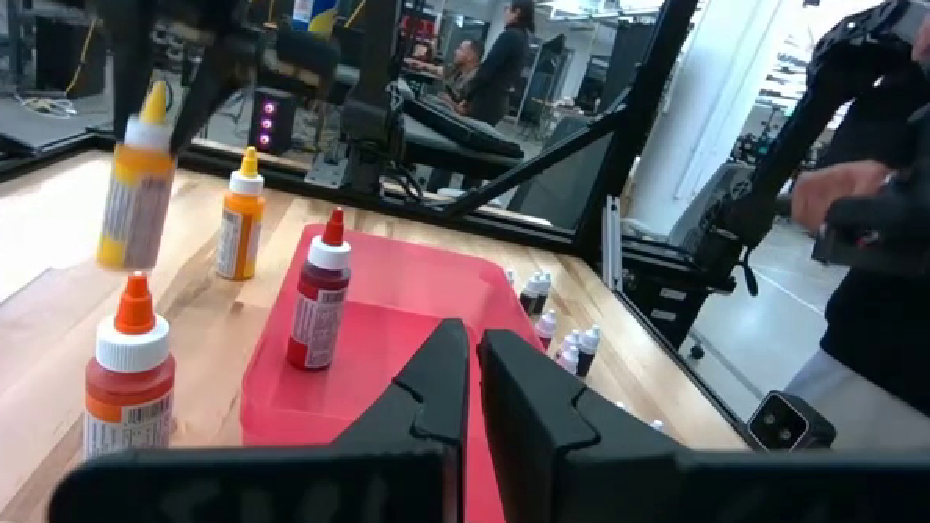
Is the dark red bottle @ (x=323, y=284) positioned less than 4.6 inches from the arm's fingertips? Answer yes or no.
No.
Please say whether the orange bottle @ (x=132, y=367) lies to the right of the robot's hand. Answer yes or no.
No.
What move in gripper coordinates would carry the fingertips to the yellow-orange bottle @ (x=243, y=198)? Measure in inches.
7.3 inches to the left / 2.1 inches down / 13.9 inches forward.
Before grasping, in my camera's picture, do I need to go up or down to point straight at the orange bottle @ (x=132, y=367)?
Down.
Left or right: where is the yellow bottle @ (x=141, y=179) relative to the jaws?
Left.
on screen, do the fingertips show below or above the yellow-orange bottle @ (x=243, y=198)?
Below.
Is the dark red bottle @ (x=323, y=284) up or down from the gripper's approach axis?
Down.
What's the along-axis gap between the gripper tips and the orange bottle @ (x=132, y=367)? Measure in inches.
3.9 inches.
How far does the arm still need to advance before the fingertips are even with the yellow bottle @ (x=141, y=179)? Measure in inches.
8.3 inches.
